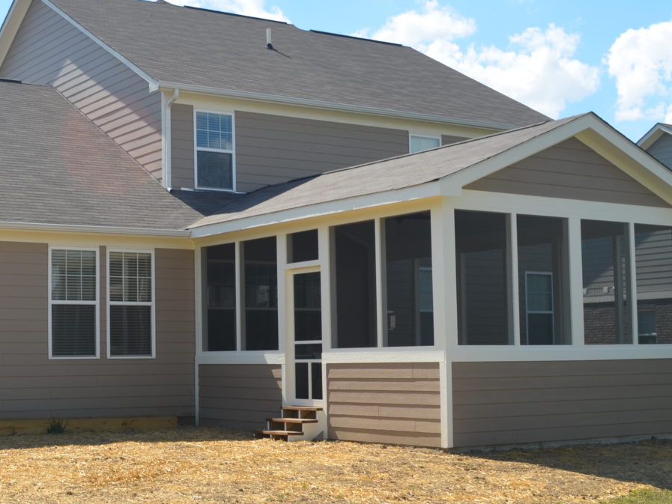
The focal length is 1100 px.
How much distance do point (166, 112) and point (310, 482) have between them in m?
9.11

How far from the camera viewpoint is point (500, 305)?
21.2 metres

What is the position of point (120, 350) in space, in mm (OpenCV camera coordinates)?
(-3186, 1454, 16001)

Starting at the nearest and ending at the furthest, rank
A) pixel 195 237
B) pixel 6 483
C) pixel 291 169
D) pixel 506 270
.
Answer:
1. pixel 6 483
2. pixel 506 270
3. pixel 195 237
4. pixel 291 169

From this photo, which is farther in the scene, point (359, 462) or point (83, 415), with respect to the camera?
point (83, 415)

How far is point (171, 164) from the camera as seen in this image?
17725mm

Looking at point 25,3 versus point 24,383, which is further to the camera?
point 25,3

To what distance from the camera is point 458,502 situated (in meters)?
9.61

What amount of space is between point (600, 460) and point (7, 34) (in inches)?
611

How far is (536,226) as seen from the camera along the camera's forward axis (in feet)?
50.0

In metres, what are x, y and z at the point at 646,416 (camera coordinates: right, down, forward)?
(3.99, 2.14, 14.93)

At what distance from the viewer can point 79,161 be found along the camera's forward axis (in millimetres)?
17656

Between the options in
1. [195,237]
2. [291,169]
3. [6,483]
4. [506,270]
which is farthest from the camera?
[291,169]

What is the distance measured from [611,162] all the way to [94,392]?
25.4 feet

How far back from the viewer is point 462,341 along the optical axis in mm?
19020

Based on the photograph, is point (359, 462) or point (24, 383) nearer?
point (359, 462)

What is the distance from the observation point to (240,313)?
15.8m

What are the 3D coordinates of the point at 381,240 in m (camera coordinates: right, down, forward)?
(0.53, -0.14, 13.39)

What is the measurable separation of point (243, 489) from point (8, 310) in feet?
21.6

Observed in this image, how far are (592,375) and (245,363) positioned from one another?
468cm

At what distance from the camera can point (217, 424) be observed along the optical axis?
53.3 feet

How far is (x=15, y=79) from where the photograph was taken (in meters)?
22.7

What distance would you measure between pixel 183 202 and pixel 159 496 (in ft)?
28.2
